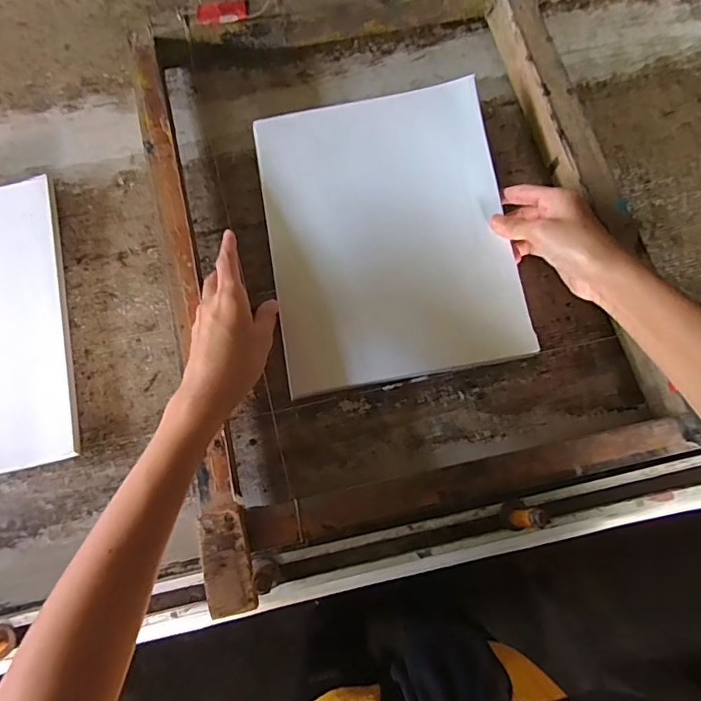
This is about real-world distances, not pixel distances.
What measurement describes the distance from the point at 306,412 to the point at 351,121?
28.1 centimetres

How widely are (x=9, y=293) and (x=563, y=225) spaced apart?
472mm

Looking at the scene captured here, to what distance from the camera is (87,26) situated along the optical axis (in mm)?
517

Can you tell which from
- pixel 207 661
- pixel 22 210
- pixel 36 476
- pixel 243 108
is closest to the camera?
pixel 36 476

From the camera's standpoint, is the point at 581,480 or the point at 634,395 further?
the point at 634,395

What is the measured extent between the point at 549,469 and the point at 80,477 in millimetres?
371

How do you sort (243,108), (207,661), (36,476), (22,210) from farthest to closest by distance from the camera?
(207,661) → (243,108) → (22,210) → (36,476)

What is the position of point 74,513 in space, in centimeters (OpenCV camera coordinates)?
(-22.8, 13.4, 37.6)

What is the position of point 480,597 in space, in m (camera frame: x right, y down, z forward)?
(0.251, 0.490, 0.990)

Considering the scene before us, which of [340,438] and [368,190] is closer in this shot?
[340,438]

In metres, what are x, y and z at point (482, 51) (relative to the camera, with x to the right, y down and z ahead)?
(0.137, -0.320, 0.548)

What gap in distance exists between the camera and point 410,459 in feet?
1.372

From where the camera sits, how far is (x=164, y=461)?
0.912 feet

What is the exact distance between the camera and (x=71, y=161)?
0.467 metres

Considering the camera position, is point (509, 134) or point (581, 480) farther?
point (509, 134)

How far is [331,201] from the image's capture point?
45.6 cm

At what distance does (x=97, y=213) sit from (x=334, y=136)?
0.791 feet

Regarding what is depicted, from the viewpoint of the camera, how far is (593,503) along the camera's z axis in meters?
0.391

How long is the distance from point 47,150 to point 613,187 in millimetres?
535

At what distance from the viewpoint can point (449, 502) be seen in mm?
366

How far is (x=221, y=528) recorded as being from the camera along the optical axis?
327mm

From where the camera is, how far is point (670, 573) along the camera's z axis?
3.727 ft

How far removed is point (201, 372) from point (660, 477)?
0.358m
